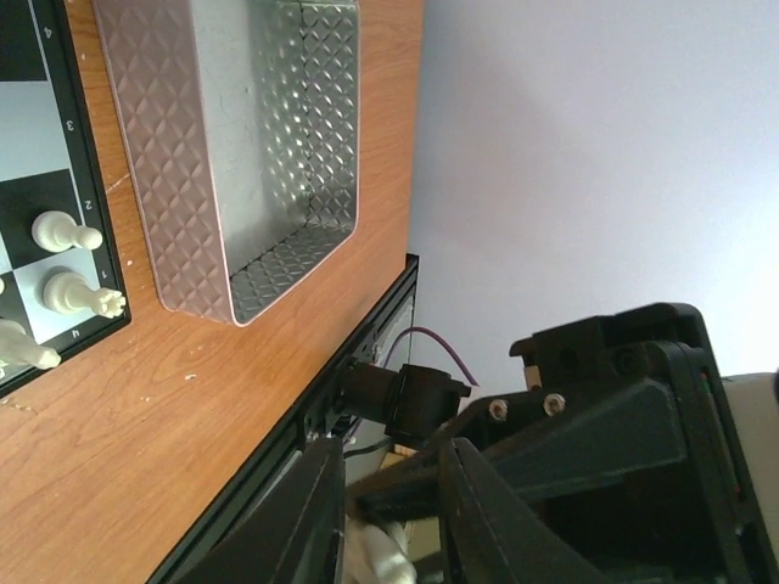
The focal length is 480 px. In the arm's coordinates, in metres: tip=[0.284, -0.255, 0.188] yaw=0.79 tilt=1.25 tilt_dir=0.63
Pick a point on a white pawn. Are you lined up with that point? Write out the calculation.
White pawn: pixel (55, 230)
Where the gripper would land, going straight down: (392, 467)
Error right in the image ≈ 0.054 m (measured parallel to the ground, though from here the point appears left of the landing spot)
Error up in the image ≈ 0.006 m
Image right, in the arm's axes = (cos(yaw), sin(yaw)) = (cos(0.79), sin(0.79)) = (0.704, 0.710)
Image up, in the arm's axes = (-sin(yaw), cos(yaw)) = (-0.710, 0.704)
Move = error right × image right + error up × image up = 0.054 × (0.704, 0.710) + 0.006 × (-0.710, 0.704) = (0.034, 0.043) m
New position = tip + move = (0.284, -0.255) + (0.034, 0.043) = (0.318, -0.212) m
Distance to move = √(0.034² + 0.043²) = 0.055 m
Lined up (within 0.02 m)? 0.055 ≥ 0.02, so no
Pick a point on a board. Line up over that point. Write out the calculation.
Board: pixel (50, 170)
Where the gripper would land, going straight down: (392, 467)
Error right in the image ≈ 0.067 m (measured parallel to the ground, though from here the point appears left of the landing spot)
Error up in the image ≈ 0.024 m
Image right, in the arm's axes = (cos(yaw), sin(yaw)) = (cos(0.79), sin(0.79)) = (0.704, 0.710)
Image up, in the arm's axes = (-sin(yaw), cos(yaw)) = (-0.710, 0.704)
Move = error right × image right + error up × image up = 0.067 × (0.704, 0.710) + 0.024 × (-0.710, 0.704) = (0.030, 0.064) m
New position = tip + move = (0.284, -0.255) + (0.030, 0.064) = (0.314, -0.191) m
Distance to move = √(0.030² + 0.064²) = 0.071 m
Lined up to begin with (within 0.02 m)? 0.071 ≥ 0.02, so no
